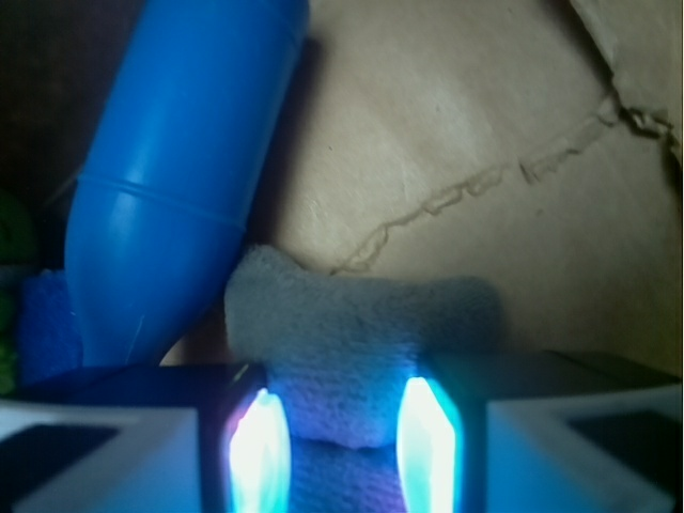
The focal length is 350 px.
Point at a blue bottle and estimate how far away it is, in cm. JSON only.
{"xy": [167, 182], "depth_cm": 6.5}
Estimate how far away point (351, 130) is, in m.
0.086
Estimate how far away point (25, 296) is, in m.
0.080
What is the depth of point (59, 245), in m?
0.096
